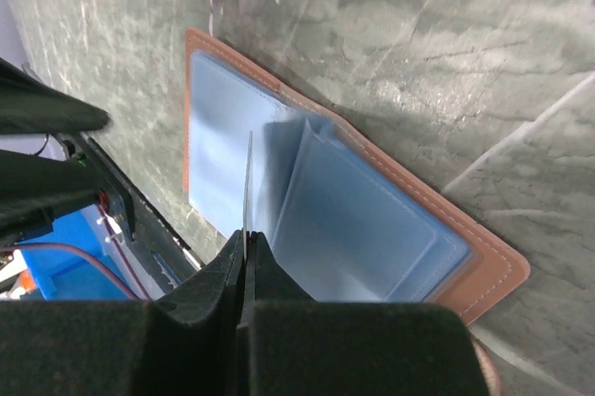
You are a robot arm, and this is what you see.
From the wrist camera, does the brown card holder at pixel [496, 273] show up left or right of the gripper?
right
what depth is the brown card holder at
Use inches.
4.1
